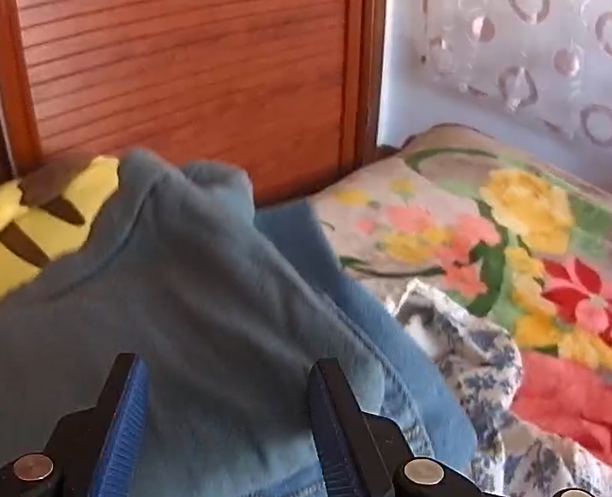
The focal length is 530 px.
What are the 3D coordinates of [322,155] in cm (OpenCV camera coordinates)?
(3.7, -19.6, 111.2)

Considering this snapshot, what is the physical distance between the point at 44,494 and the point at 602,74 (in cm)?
187.3

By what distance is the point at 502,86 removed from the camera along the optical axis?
1778 mm

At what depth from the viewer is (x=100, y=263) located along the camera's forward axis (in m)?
0.193

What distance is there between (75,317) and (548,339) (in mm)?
725

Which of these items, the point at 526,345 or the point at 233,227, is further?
the point at 526,345

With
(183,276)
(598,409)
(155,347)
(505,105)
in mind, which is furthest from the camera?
(505,105)

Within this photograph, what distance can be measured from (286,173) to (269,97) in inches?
7.18

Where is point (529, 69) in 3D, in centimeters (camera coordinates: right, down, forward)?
(80.9, -61.3, 167.8)

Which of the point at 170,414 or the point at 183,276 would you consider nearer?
the point at 170,414

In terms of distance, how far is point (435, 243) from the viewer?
2.856ft

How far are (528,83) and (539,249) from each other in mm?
1062

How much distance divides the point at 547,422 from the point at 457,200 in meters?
0.496

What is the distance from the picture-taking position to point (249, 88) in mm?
869

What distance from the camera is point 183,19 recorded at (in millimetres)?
702

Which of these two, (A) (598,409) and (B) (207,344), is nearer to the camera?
(B) (207,344)

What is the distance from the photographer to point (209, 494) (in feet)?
0.437

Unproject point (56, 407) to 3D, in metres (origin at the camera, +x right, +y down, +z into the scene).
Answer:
(-0.070, 0.047, 0.134)

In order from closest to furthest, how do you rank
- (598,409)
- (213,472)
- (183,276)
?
(213,472)
(183,276)
(598,409)

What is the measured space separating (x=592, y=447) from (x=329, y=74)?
81.2 centimetres

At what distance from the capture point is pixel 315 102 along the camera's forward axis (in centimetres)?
102.1

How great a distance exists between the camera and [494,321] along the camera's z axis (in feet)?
2.449

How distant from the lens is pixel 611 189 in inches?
64.35
